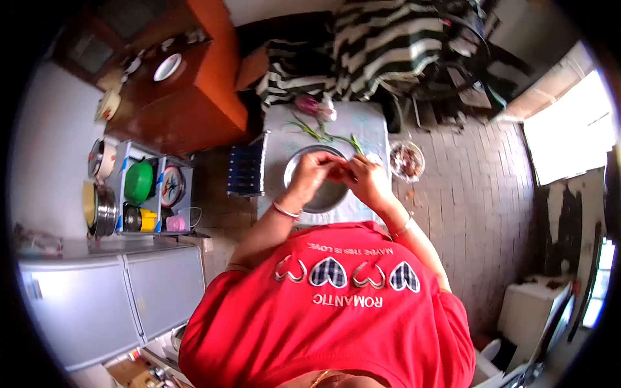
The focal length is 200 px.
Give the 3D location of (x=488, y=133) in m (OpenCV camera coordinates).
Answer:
(1.619, -0.581, 1.273)

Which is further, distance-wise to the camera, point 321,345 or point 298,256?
point 298,256

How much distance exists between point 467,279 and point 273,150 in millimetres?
1804

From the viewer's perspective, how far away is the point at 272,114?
1084 mm

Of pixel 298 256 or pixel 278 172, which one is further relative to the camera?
pixel 278 172

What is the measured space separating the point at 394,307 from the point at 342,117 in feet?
3.31

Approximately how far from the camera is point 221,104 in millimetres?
866

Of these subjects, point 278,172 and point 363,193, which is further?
point 278,172

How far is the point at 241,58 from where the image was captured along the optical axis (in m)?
1.01

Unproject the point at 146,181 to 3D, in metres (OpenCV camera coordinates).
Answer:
(-1.187, -0.093, 1.007)

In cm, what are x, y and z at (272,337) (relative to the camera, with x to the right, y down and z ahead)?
(-4.9, 15.7, 17.4)

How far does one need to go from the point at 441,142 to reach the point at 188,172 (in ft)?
6.96

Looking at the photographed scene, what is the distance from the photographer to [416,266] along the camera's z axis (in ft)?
0.83

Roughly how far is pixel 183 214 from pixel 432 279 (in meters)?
1.78

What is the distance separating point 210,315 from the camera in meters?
0.19

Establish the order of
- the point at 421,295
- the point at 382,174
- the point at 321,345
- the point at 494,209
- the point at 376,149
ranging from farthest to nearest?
the point at 494,209
the point at 376,149
the point at 382,174
the point at 421,295
the point at 321,345

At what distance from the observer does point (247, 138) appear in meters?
1.15

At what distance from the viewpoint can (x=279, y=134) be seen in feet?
3.40

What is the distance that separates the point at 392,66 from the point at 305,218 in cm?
81.6

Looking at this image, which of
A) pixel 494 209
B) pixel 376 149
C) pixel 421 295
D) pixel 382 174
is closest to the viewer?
pixel 421 295

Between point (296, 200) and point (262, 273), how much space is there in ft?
0.55

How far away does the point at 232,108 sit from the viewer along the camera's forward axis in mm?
980

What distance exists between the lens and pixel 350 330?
0.596 feet
